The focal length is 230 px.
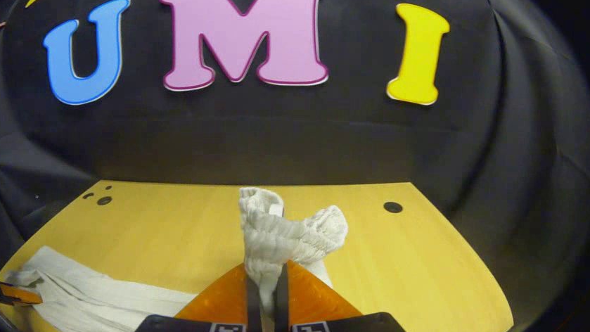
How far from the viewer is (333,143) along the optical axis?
0.586m

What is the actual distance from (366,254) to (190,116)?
0.533 m

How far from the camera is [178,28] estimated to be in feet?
1.162

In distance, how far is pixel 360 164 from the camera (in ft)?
2.098

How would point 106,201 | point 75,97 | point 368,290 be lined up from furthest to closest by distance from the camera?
1. point 106,201
2. point 75,97
3. point 368,290

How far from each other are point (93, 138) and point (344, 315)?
0.766 meters

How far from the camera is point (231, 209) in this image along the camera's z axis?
0.539 m

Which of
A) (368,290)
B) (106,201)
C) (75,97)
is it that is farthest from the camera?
(106,201)

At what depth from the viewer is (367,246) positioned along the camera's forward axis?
1.413 ft

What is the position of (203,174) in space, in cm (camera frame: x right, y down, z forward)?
(-26.6, 2.9, 61.7)

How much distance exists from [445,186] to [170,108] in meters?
0.884

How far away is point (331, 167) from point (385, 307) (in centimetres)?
44.1

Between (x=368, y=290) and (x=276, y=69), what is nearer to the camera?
(x=368, y=290)

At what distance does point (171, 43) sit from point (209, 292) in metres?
0.528

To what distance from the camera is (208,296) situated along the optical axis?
3.41 inches

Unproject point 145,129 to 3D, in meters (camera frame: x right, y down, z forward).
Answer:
(-0.392, -0.114, 0.495)

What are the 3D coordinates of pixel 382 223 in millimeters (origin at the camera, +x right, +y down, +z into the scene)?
(218, 155, 504)

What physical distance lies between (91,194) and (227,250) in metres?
0.566

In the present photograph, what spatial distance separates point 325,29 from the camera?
0.401 meters

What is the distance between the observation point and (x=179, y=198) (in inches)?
22.44

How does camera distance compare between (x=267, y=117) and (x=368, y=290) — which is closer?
(x=368, y=290)

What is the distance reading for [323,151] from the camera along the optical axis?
1.967 feet

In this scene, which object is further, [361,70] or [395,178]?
[395,178]
